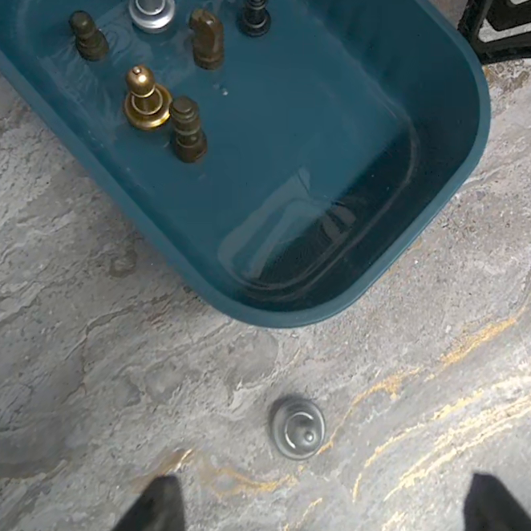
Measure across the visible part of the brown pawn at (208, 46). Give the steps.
Actual size ≈ 3.2 cm
Opposite edges: (204, 9), (211, 69)
Size in the image = √((211 − 204)² + (69 − 9)²) = 60 px
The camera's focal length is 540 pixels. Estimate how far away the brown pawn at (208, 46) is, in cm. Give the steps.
Depth = focal length × actual size ÷ size in the image = 540 × 3.2 ÷ 60 = 28.8 cm
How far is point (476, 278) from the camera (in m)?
0.291
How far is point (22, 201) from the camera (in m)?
0.262
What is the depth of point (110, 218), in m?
0.267
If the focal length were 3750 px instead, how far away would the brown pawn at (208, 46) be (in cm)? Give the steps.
Depth = focal length × actual size ÷ size in the image = 3750 × 3.2 ÷ 60 = 200.0 cm
